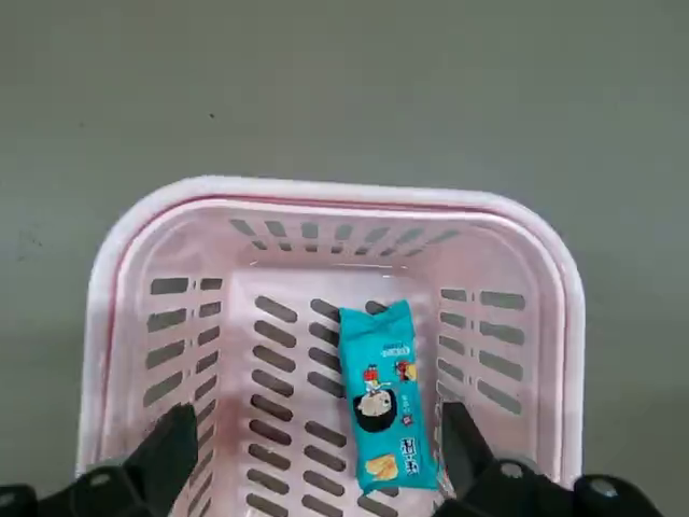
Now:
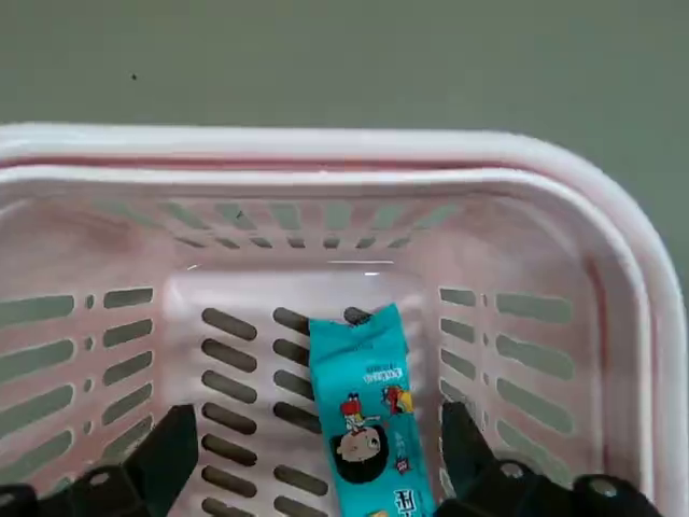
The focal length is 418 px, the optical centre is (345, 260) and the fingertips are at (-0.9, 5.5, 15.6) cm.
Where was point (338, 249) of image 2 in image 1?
[366, 255]
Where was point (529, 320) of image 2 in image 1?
[501, 309]
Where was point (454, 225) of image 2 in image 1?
[453, 244]
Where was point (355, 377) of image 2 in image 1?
[374, 352]
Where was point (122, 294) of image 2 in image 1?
[207, 281]
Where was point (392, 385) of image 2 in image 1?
[402, 359]
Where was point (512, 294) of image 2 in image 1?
[492, 292]
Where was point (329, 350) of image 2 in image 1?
[355, 331]
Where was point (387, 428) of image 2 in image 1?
[396, 391]
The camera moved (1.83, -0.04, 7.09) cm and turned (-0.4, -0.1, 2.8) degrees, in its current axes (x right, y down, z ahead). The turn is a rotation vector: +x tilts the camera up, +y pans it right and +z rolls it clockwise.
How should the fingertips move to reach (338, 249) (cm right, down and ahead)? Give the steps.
Same point in image 1: (366, 255)
Lens distortion: small
Corrected for the turn = (366, 255) rotated by (0.4, 0.1, -2.8) degrees = (366, 251)
Parallax in x = 366 - 338 = 28 px
Pixels from centre = 366 - 345 = 21 px
Depth = (focal length * move right - pixels from centre * move ahead) / parallax = (418 * 1.83 - 21 * 7.09) / 28 = (764.94 - 148.89) / 28 = 616.05 / 28 = 22.0 cm
Right of the camera = (x - centre x) * depth / focal length = (338 - 345) * 22.0 / 418 = -0.4 cm
Down from the camera = (y - centre y) * depth / focal length = (249 - 260) * 22.0 / 418 = -0.6 cm
From the fingertips = (right, down, depth) - fingertips = (-0.4, -0.6, 22.0) - (-0.9, 5.5, 15.6) = (0.5, -6.1, 6.4) cm
Between the fingers? no
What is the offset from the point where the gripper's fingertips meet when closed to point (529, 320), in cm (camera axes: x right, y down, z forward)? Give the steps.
Same point in image 1: (501, 309)
Lens distortion: small
Corrected for the turn = (501, 309) rotated by (0.4, 0.1, -2.8) degrees = (504, 298)
Parallax in x = 504 - 529 = -25 px
Pixels from centre = 504 - 345 = 159 px
Depth = (focal length * move right - pixels from centre * move ahead) / parallax = (418 * 1.83 - 159 * 7.09) / (-25) = (764.94 - 1127.31) / (-25) = -362.37 / (-25) = 14.5 cm
Right of the camera = (x - centre x) * depth / focal length = (529 - 345) * 14.5 / 418 = 6.4 cm
Down from the camera = (y - centre y) * depth / focal length = (320 - 260) * 14.5 / 418 = 2.1 cm
From the fingertips = (right, down, depth) - fingertips = (6.4, 2.1, 14.5) - (-0.9, 5.5, 15.6) = (7.3, -3.4, -1.1) cm
Between the fingers? no
